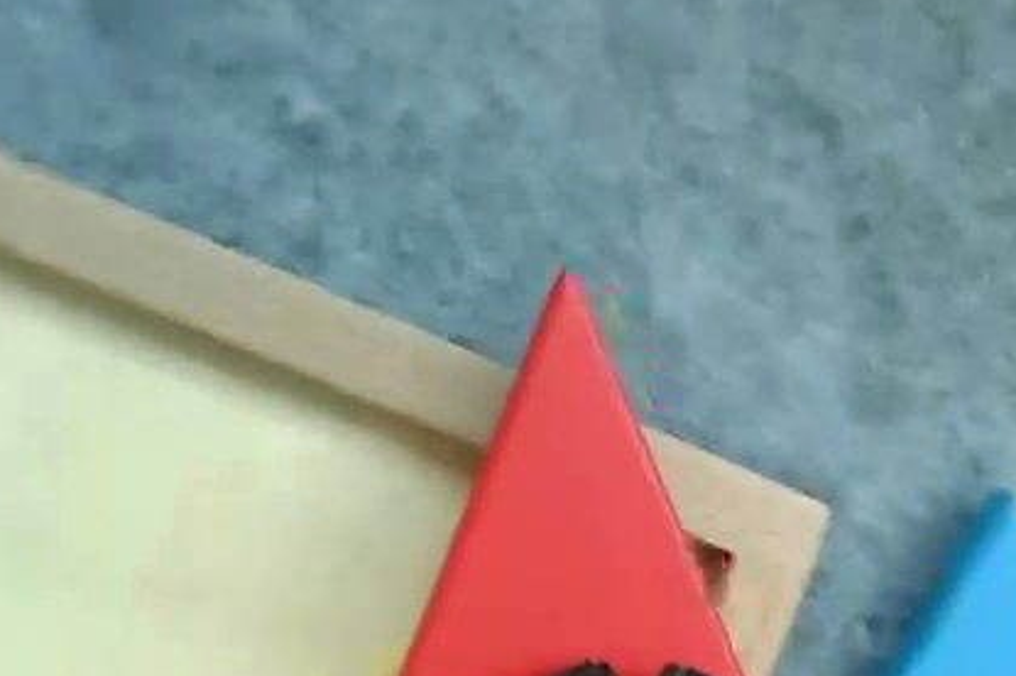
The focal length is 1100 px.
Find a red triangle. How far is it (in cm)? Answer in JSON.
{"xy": [556, 567], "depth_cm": 13.3}
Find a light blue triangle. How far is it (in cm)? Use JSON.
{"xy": [987, 674], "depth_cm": 14.3}
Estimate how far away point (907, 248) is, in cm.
15.0
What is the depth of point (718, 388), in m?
0.15
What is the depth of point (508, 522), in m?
0.13
